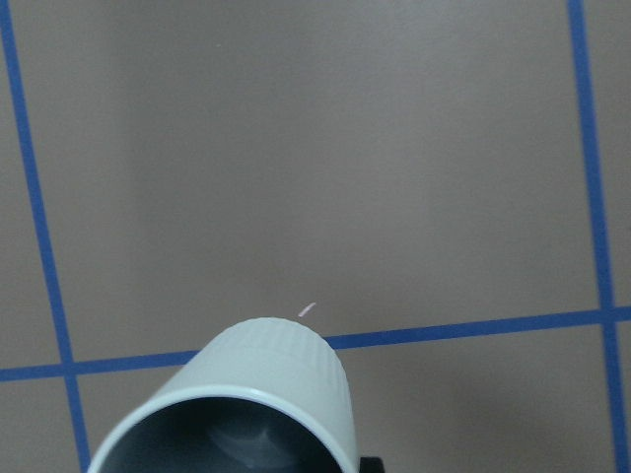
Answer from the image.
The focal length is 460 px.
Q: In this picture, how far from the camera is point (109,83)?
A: Close to 32.7 cm.
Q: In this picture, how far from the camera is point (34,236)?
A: Close to 34.0 cm.
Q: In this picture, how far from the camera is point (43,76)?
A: Close to 33.1 cm.
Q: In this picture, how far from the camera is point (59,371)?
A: Close to 34.5 cm.
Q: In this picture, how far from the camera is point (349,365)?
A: Close to 32.6 cm.
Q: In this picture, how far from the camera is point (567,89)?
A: Close to 30.1 cm.
